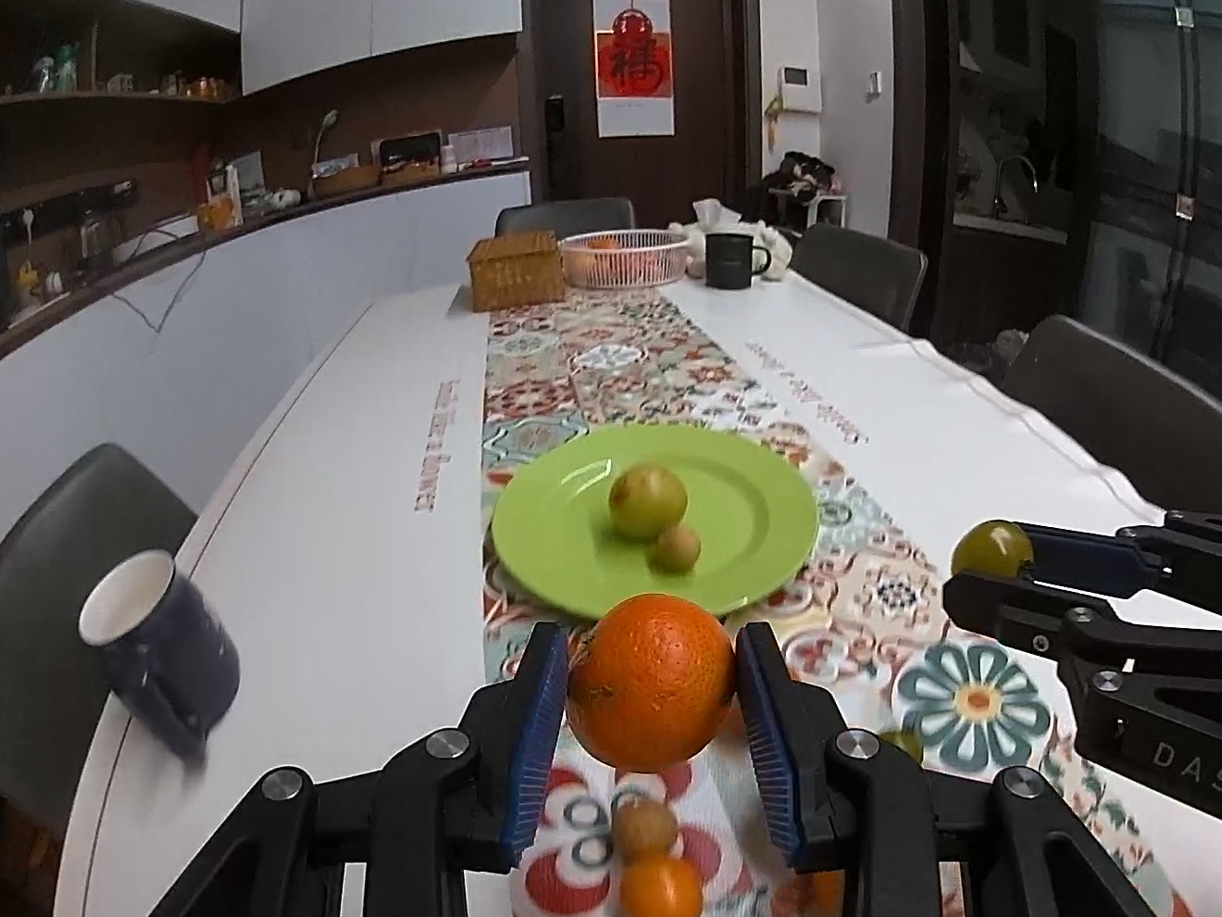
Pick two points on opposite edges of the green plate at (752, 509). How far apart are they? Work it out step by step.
Actual size ≈ 21.5 cm
Endpoints: (491, 525), (816, 515)
Size in the image = sqrt((816 - 491)^2 + (525 - 515)^2) = 325 px
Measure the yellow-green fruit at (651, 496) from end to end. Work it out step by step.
Actual size ≈ 5.0 cm
Endpoints: (613, 522), (678, 479)
Size in the image = sqrt((678 - 613)^2 + (522 - 479)^2) = 78 px
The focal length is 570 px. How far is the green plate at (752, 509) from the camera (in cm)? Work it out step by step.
Depth = focal length * actual size / size in the image = 570 * 21.5 / 325 = 37.7 cm
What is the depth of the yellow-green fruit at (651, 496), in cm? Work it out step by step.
Depth = focal length * actual size / size in the image = 570 * 5.0 / 78 = 36.5 cm
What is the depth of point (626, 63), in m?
1.895
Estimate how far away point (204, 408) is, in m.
1.040
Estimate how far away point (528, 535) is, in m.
0.367
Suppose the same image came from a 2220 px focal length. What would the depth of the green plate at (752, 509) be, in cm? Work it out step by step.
Depth = focal length * actual size / size in the image = 2220 * 21.5 / 325 = 146.9 cm
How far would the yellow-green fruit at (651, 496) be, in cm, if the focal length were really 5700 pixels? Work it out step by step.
Depth = focal length * actual size / size in the image = 5700 * 5.0 / 78 = 365.4 cm
